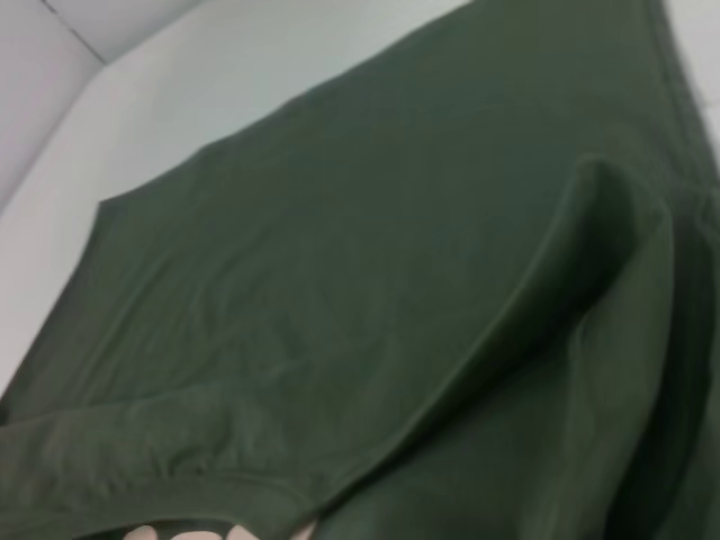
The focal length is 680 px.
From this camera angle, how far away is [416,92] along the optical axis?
1.541 ft

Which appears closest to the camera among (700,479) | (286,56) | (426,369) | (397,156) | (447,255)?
(700,479)

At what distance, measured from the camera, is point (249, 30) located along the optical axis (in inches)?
30.88

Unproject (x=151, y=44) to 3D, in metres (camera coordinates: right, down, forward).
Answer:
(-0.319, -0.339, 1.020)

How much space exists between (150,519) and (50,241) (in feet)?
1.54

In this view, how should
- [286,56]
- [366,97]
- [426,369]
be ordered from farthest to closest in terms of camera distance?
1. [286,56]
2. [366,97]
3. [426,369]

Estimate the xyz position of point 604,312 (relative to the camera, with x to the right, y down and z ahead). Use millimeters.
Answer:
(94, 16, 271)

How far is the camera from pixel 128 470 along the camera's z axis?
1.273ft

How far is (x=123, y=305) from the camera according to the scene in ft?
1.73

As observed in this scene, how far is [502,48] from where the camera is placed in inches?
17.32

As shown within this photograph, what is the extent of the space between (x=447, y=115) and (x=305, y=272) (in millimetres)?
134

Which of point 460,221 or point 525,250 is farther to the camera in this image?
point 460,221

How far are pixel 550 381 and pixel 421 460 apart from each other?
0.198 feet

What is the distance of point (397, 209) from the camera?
0.40 m

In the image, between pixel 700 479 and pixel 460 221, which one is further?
pixel 460 221

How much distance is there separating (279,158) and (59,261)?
0.939ft

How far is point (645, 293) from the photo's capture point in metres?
0.27

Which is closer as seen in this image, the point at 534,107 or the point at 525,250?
the point at 525,250

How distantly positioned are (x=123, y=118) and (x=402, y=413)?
0.69 m

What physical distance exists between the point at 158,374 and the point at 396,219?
0.599 ft

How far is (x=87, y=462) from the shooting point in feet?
1.37

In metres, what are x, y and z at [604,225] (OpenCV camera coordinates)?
(0.102, -0.020, 0.293)

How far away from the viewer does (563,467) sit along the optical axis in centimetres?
24.1
